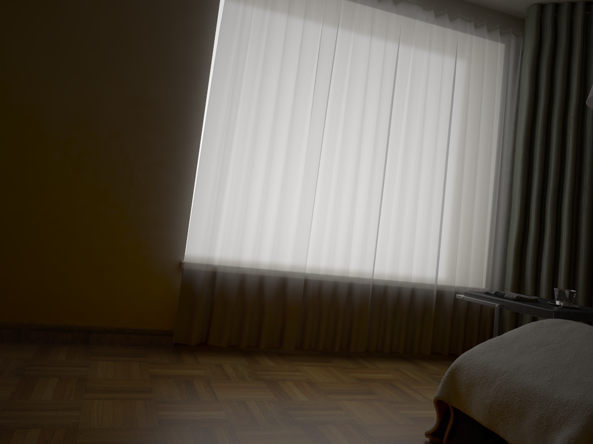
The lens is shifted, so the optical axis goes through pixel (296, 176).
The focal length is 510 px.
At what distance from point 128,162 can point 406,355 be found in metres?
2.12

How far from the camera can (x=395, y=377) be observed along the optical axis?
109 inches

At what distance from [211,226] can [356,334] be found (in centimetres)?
110

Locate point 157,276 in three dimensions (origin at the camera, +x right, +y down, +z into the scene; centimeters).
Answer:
(-77, 56, 284)

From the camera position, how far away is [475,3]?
3645 mm

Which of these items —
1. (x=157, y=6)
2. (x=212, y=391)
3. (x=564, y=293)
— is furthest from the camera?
(x=157, y=6)

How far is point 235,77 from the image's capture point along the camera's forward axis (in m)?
2.95

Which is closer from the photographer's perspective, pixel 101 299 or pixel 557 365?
pixel 557 365

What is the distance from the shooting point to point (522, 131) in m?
3.50

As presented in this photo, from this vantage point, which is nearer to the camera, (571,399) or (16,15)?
(571,399)

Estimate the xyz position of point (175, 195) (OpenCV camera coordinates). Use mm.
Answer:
(-687, 108, 2897)

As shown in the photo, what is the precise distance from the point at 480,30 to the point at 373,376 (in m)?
2.41

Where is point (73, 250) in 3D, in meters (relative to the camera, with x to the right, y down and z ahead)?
(-1.18, 0.40, 2.71)

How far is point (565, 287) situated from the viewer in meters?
3.22

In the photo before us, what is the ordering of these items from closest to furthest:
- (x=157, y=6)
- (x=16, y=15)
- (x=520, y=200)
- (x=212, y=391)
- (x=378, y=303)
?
(x=212, y=391), (x=16, y=15), (x=157, y=6), (x=378, y=303), (x=520, y=200)

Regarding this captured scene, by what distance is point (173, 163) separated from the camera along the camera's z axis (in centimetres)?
290

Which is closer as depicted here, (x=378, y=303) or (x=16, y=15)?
(x=16, y=15)

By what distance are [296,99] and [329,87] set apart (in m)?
0.23

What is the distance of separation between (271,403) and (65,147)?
168cm

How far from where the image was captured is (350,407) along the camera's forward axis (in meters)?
2.22

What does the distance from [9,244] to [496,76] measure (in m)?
3.18

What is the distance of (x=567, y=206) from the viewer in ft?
10.8

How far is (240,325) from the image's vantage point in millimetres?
2896
